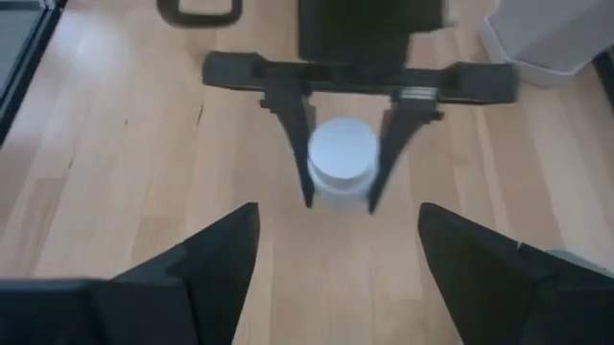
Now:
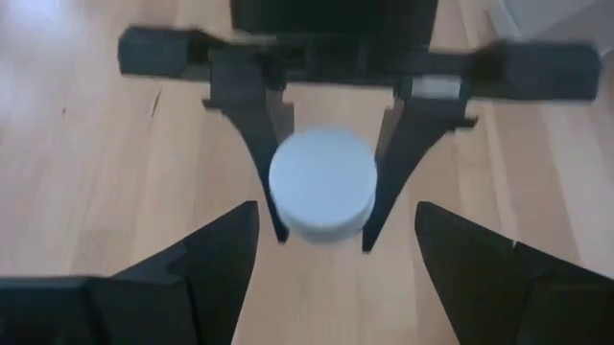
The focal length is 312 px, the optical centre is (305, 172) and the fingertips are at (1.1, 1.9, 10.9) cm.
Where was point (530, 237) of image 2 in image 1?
[520, 225]
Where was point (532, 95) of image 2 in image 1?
[479, 98]
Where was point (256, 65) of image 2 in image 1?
[295, 78]
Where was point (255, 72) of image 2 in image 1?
[295, 83]
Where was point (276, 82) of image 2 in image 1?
[307, 90]
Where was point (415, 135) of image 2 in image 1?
[404, 126]
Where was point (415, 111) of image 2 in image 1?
[403, 109]
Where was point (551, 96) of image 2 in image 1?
[493, 97]
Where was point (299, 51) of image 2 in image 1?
[325, 68]
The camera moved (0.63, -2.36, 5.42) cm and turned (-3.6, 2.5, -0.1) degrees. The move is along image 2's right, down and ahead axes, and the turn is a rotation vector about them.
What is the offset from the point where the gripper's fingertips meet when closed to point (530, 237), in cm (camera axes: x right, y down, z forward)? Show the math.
In image 1: (520, 225)
Lens distortion: small
Corrected for the turn = (520, 225) rotated by (3.6, -2.5, 0.1) degrees = (499, 204)
Shift in y = 204 - 237 = -33 px
Pixels from centre = 204 - 172 = 32 px
Depth = (focal length * move down - pixels from centre * move ahead) / shift = (312 * (-2.36) - 32 * 5.42) / (-33) = (-736.32 - 173.44) / (-33) = -909.76 / (-33) = 27.6 cm
Right of the camera ~ 20.1 cm
Down from the camera ~ 5.8 cm
Offset = (right, down, depth) - fingertips = (20.1, 5.8, 27.6) - (1.1, 1.9, 10.9) = (19.0, 3.9, 16.7) cm
Between the fingers? no
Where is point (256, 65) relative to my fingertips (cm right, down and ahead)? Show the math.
In image 1: (295, 78)
Lens distortion: small
Corrected for the turn = (295, 78) rotated by (3.6, -2.5, 0.1) degrees = (281, 56)
Shift in x = 281 - 256 = 25 px
Pixels from centre = 281 - 305 = -24 px
Depth = (focal length * move right - pixels from centre * move ahead) / shift = (312 * 0.63 - (-24) * 5.42) / 25 = (196.56 - (-130.08)) / 25 = 326.64 / 25 = 13.1 cm
Right of the camera = (x - centre x) * depth / focal length = (256 - 305) * 13.1 / 312 = -2.1 cm
Down from the camera = (y - centre y) * depth / focal length = (65 - 172) * 13.1 / 312 = -4.5 cm
Offset = (right, down, depth) - fingertips = (-2.1, -4.5, 13.1) - (1.1, 1.9, 10.9) = (-3.2, -6.4, 2.2) cm
Between the fingers? no
